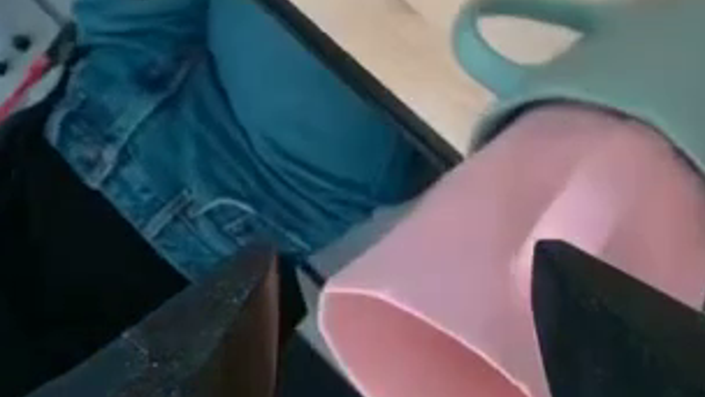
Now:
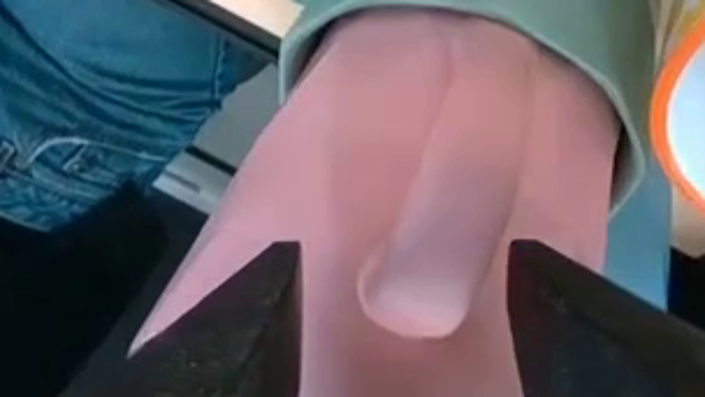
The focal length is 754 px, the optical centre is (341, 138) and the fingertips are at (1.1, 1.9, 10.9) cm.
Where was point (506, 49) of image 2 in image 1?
[649, 147]
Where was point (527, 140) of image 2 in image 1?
[646, 212]
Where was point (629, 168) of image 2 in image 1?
out of view
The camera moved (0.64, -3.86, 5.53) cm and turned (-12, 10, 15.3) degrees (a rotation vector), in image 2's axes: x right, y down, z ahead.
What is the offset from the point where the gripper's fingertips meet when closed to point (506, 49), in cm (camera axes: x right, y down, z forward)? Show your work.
In image 1: (649, 147)
Lens distortion: small
Without the rotation = (649, 147) rotated by (12, -10, -15.3) degrees = (483, -71)
Shift in y = -71 − 49 = -120 px
Pixels from centre = -71 − 138 = -209 px
Depth = (focal length × move down − pixels from centre × move ahead) ÷ shift = (754 × (-3.86) − (-209) × 5.53) ÷ (-120) = (-2910.44 − (-1155.77)) ÷ (-120) = -1754.67 ÷ (-120) = 14.6 cm
Right of the camera = (x − centre x) × depth ÷ focal length = (506 − 341) × 14.6 ÷ 754 = 3.2 cm
Down from the camera = (y − centre y) × depth ÷ focal length = (49 − 138) × 14.6 ÷ 754 = -1.7 cm
From the fingertips = (right, down, depth) − fingertips = (3.2, -1.7, 14.6) − (1.1, 1.9, 10.9) = (2.1, -3.6, 3.7) cm
Between the fingers? no
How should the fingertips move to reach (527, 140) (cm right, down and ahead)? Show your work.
In image 1: (646, 212)
Lens distortion: small
Without the rotation = (646, 212) rotated by (12, -10, -15.3) degrees = (493, -8)
Shift in y = -8 − 140 = -148 px
Pixels from centre = -8 − 138 = -146 px
Depth = (focal length × move down − pixels from centre × move ahead) ÷ shift = (754 × (-3.86) − (-146) × 5.53) ÷ (-148) = (-2910.44 − (-807.38)) ÷ (-148) = -2103.06 ÷ (-148) = 14.2 cm
Right of the camera = (x − centre x) × depth ÷ focal length = (527 − 341) × 14.2 ÷ 754 = 3.5 cm
Down from the camera = (y − centre y) × depth ÷ focal length = (140 − 138) × 14.2 ÷ 754 = 0.0 cm
From the fingertips = (right, down, depth) − fingertips = (3.5, 0.0, 14.2) − (1.1, 1.9, 10.9) = (2.4, -1.9, 3.3) cm
Between the fingers? no
